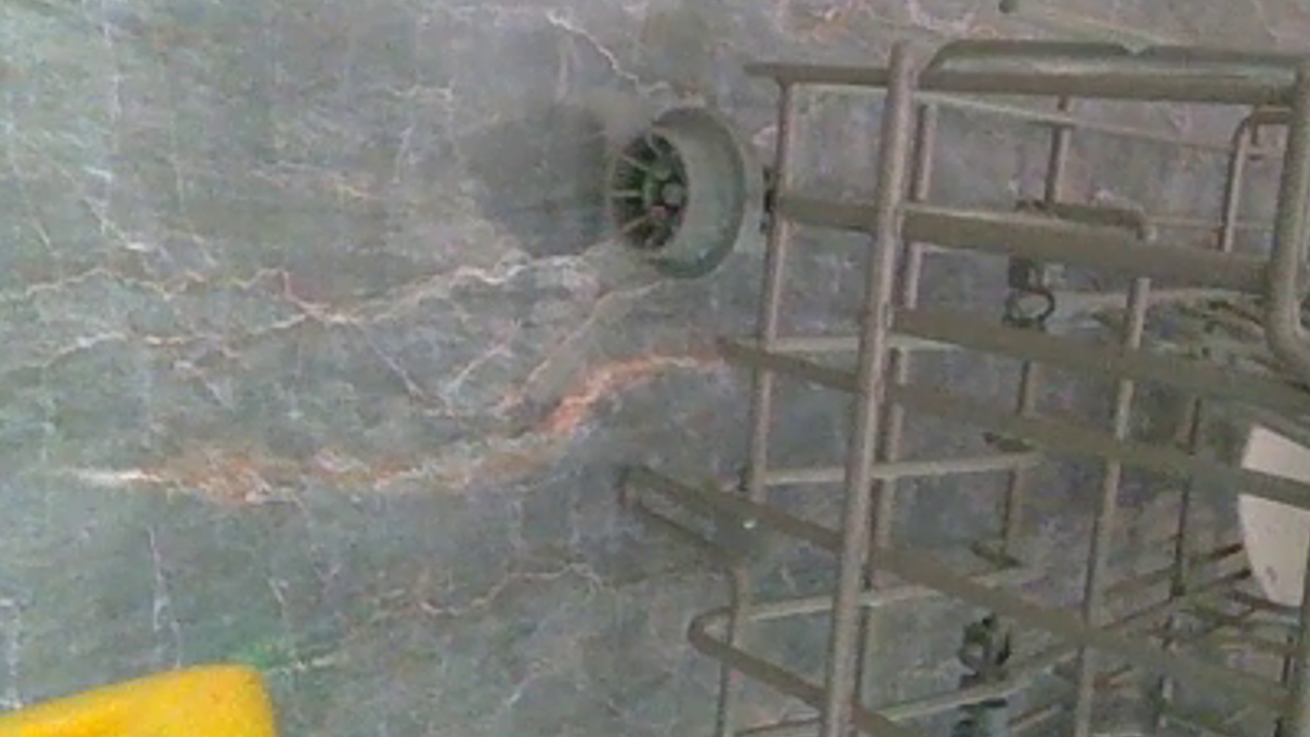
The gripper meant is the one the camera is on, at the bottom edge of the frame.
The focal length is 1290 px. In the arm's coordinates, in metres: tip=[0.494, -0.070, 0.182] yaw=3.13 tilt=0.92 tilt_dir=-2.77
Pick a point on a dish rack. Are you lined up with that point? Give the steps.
Dish rack: at (1000, 646)
Where the gripper would land if it went straight down: (26, 386)
Offset right in the image ≈ 0.256 m
Offset up in the image ≈ -0.134 m
Image right, in the arm's axes = (cos(yaw), sin(yaw)) = (cos(3.13), sin(3.13)) = (-1.000, 0.012)
Image up, in the arm's axes = (-sin(yaw), cos(yaw)) = (-0.012, -1.000)
Move = offset right * image right + offset up * image up = 0.256 * (-1.000, 0.012) + (-0.134) * (-0.012, -1.000) = (-0.254, 0.137) m
Goal = tip + move = (0.494, -0.070) + (-0.254, 0.137) = (0.240, 0.067) m
Distance to move = sqrt((-0.254)^2 + 0.137^2) = 0.289 m
Lined up (within 0.02 m)? 0.289 >= 0.02, so no
